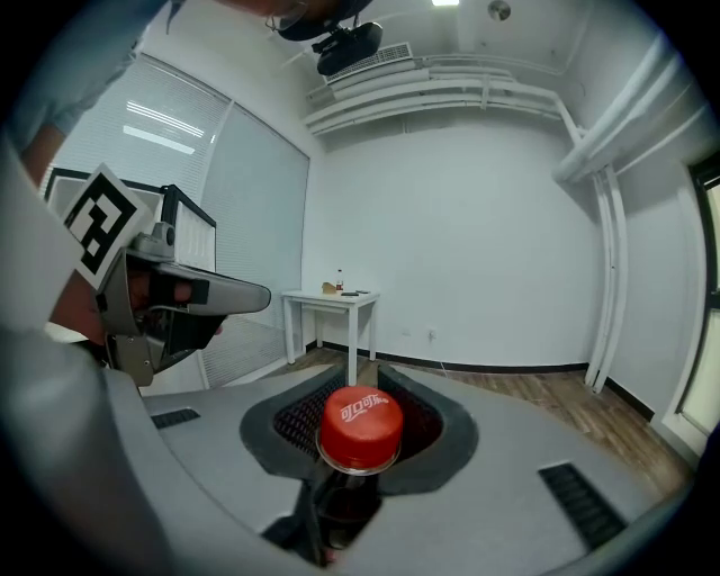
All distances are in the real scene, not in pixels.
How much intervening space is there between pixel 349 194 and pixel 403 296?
52.81 inches

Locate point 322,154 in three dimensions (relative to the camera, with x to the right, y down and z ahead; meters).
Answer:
(-0.548, -1.719, 1.994)

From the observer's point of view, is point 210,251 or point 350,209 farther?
point 350,209

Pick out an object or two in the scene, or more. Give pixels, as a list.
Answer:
- red-capped soda bottle (360, 428)

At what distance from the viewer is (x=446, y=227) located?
59.75 inches

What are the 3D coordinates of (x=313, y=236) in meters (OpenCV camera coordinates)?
(-0.590, -0.520, 1.972)

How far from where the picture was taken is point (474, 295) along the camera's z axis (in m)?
1.436

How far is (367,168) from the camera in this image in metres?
1.811

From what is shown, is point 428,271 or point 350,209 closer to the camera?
point 428,271

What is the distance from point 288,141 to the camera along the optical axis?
57.10 inches

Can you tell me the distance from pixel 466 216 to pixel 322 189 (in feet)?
5.772

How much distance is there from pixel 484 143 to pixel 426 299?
181.5cm

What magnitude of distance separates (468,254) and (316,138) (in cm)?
232.8

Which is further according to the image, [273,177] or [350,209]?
[350,209]

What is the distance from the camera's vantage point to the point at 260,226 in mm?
1339

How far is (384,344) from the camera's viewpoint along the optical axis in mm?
1810

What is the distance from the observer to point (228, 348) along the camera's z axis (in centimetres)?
107.3

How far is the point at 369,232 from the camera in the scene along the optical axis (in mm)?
1823
